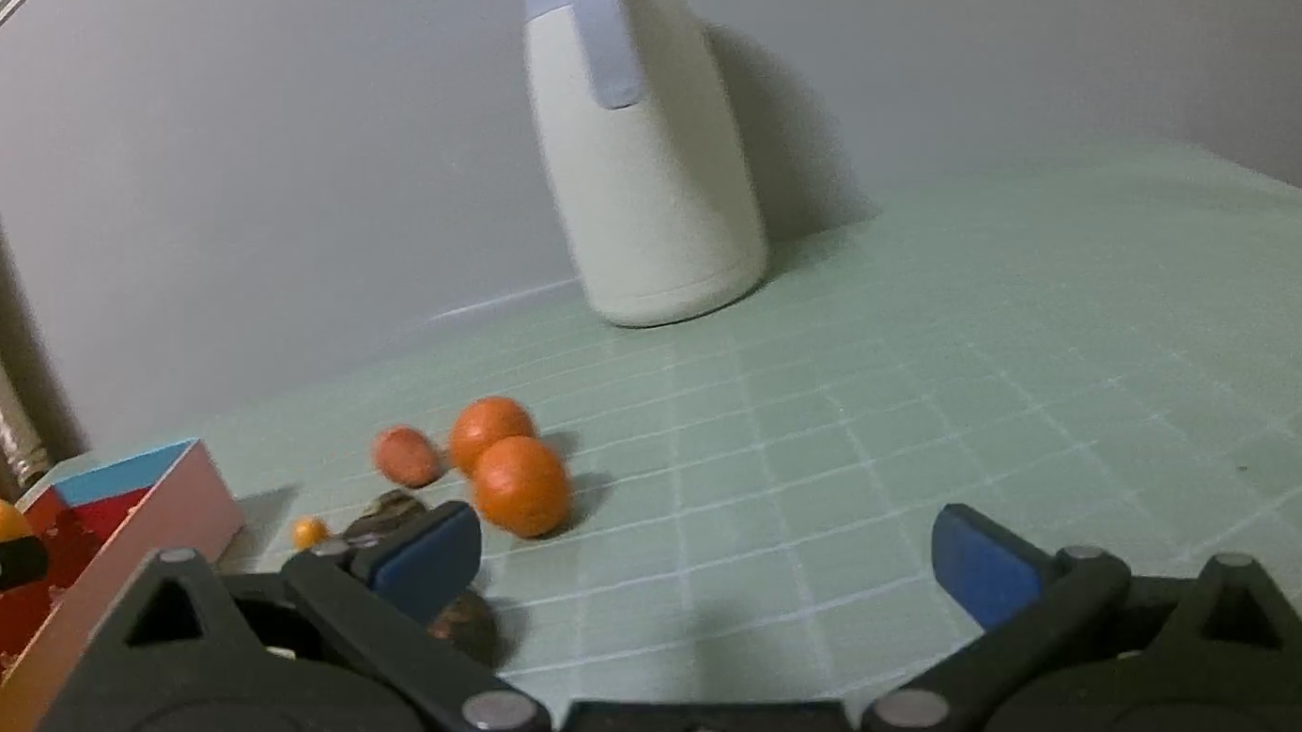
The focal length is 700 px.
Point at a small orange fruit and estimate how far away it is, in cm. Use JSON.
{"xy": [519, 475], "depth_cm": 25.4}
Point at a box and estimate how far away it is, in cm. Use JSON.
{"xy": [200, 513], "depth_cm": 29.3}
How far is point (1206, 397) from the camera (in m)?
0.221
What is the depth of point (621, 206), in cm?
41.1
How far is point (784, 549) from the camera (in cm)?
22.5
